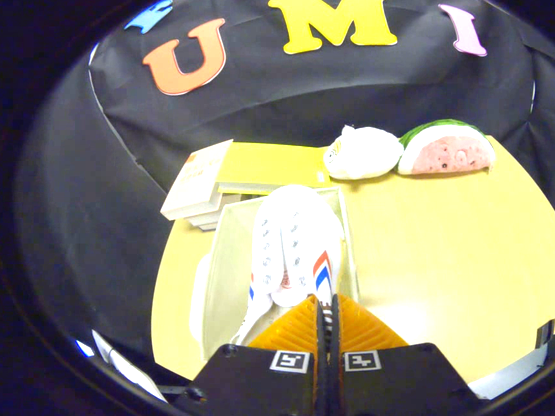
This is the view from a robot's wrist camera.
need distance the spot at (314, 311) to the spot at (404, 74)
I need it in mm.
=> I get 684 mm.
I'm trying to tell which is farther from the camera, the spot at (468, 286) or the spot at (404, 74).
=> The spot at (404, 74) is the farther one.
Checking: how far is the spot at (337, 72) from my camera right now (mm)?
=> About 452 mm.
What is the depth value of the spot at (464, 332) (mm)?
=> Around 137 mm.
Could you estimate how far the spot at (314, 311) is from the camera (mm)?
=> Its depth is about 110 mm.
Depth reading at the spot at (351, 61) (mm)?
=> The depth is 417 mm.
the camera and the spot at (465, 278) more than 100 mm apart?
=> Yes
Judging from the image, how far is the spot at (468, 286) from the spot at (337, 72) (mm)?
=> It comes to 655 mm.
